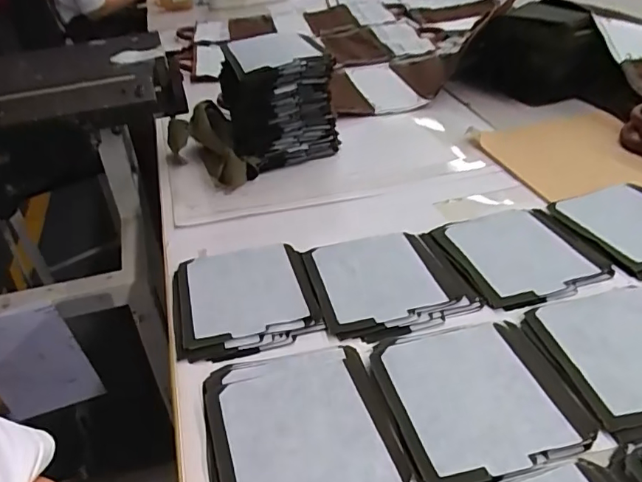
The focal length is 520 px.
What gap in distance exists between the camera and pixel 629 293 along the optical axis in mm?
501

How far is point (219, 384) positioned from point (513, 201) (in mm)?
442

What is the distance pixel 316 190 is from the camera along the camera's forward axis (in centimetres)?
69.4

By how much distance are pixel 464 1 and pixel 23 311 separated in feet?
4.567

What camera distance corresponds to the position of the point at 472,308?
1.626ft

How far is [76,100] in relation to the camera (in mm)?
684

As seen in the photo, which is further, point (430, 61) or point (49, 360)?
point (430, 61)

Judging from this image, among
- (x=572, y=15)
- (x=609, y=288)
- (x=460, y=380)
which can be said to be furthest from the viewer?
(x=572, y=15)

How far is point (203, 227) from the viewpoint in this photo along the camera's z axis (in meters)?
0.631

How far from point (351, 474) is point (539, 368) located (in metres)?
0.187

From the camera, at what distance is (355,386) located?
16.40 inches

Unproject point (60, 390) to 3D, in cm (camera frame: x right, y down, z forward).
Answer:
(-41.2, 23.6, 78.3)

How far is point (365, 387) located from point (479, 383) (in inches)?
3.55

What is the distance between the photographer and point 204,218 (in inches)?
25.10

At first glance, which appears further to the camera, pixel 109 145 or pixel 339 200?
pixel 109 145

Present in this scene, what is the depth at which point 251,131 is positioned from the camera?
748mm

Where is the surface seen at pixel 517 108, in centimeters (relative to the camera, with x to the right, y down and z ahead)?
(31.7, -21.1, 89.1)

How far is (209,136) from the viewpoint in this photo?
0.752 m

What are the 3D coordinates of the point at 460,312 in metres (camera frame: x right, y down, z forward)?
(0.129, 0.068, 0.491)

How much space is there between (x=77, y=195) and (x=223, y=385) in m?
1.306

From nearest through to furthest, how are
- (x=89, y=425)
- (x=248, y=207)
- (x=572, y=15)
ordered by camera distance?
1. (x=248, y=207)
2. (x=572, y=15)
3. (x=89, y=425)

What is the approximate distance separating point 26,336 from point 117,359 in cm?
15.0

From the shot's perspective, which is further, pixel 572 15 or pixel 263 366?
pixel 572 15
